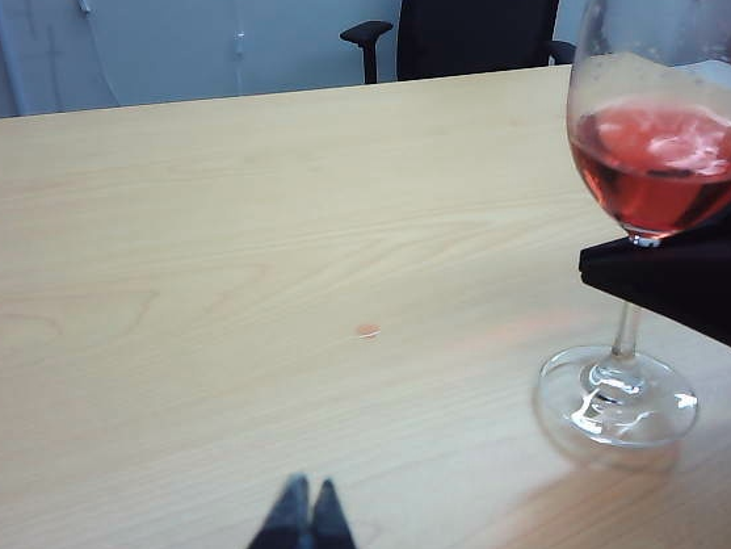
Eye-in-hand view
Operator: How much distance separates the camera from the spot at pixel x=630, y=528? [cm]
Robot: 25.2 cm
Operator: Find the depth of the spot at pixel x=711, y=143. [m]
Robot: 0.189 m
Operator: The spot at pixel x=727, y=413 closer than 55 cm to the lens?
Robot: yes
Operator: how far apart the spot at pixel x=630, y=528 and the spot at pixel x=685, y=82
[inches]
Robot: 7.1 in
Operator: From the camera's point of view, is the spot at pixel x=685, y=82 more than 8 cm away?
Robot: yes
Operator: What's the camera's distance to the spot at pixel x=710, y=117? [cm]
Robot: 18.6 cm
